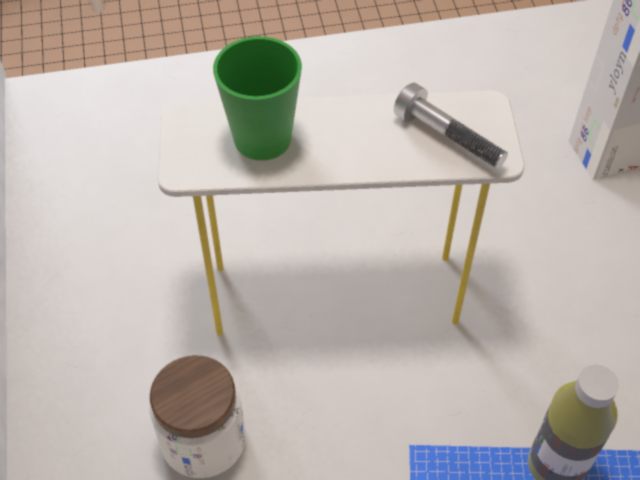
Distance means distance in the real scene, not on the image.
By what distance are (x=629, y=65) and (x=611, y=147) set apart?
11.5cm

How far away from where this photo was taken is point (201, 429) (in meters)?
0.771

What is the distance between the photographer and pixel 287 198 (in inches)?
40.53

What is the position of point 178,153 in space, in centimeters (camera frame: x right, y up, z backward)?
(-11.2, 6.9, -76.0)

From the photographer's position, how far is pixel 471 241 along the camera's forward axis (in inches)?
32.51

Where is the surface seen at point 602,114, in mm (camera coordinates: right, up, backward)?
(291, 129, -987)

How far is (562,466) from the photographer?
796 millimetres

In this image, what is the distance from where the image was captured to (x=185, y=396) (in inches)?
30.99

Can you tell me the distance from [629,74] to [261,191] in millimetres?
401

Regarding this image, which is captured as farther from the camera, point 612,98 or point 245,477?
point 612,98

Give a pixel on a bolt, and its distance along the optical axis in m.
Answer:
[445, 124], 0.749 m

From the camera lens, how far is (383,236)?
1.000m

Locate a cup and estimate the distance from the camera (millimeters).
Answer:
[259,76], 747 millimeters

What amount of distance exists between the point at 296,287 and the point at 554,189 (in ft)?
0.998

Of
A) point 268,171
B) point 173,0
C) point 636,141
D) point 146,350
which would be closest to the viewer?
point 268,171

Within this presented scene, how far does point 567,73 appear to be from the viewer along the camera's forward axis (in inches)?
44.85

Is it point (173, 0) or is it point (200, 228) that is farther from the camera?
point (173, 0)

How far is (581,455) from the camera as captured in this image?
0.773 meters

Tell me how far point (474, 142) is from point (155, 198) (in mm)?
415
